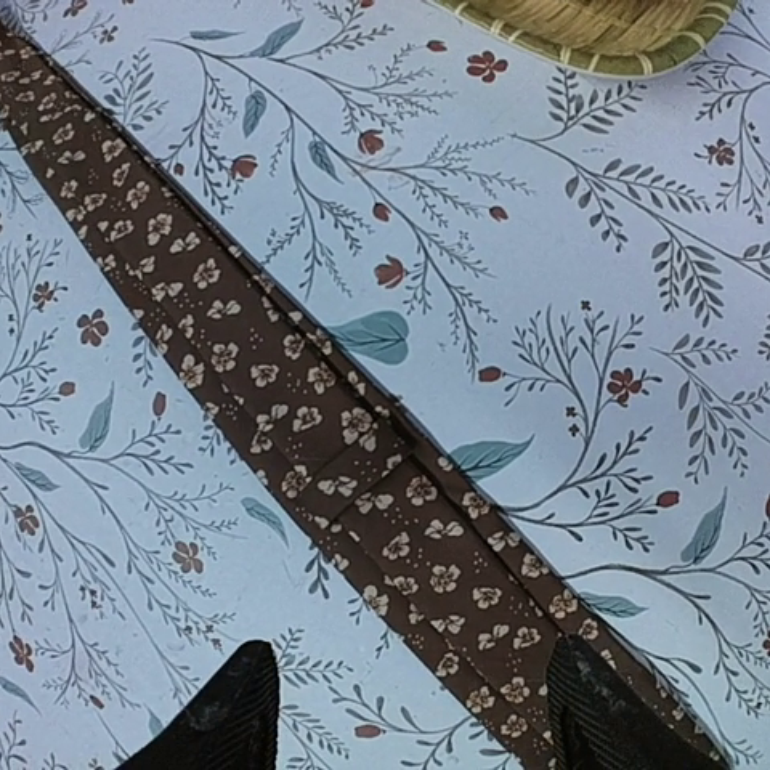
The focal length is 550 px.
the fabric at pixel (424,546) side-to-side offset from the gripper axis	0.5 cm to the right
jaw tips to the fabric at pixel (424,546) forward along the tool axis	8.5 cm
